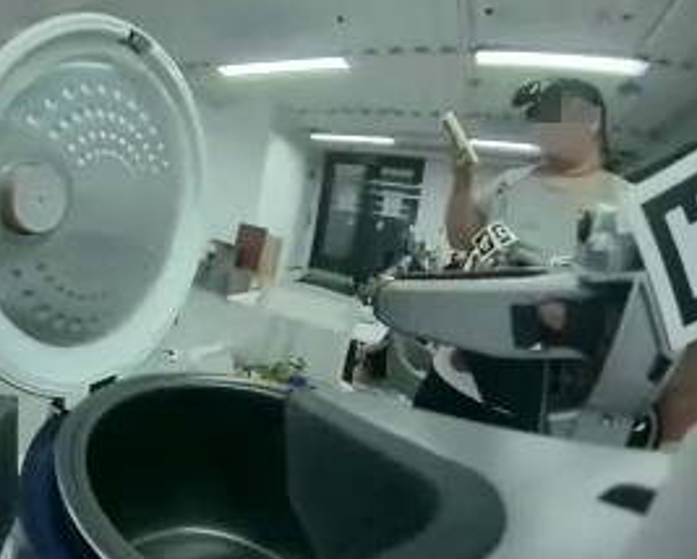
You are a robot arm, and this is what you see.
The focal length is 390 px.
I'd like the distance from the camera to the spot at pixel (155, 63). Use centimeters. 24.4 cm
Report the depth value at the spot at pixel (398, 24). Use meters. 3.131 m
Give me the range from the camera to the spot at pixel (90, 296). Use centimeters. 23.6 cm
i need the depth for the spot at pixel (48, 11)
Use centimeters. 226.1 cm
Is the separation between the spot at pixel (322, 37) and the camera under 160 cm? No
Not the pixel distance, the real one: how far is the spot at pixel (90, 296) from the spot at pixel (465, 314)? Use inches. 9.2 in
